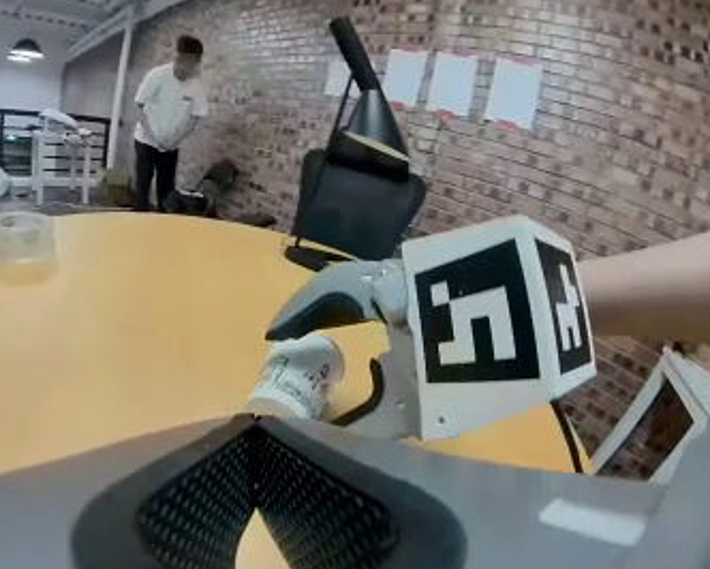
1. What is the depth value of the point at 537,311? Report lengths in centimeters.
Roughly 13.4 centimeters.
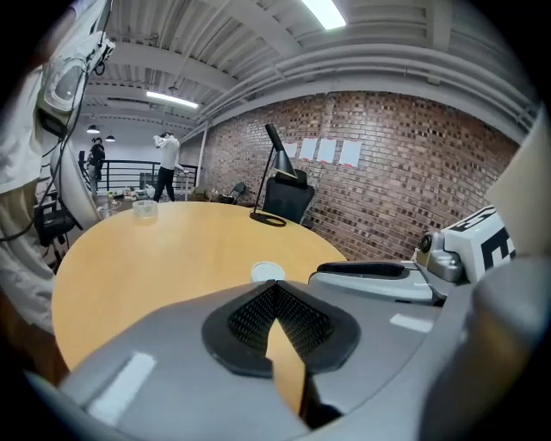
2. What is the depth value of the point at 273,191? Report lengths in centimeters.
Roughly 138.9 centimeters.
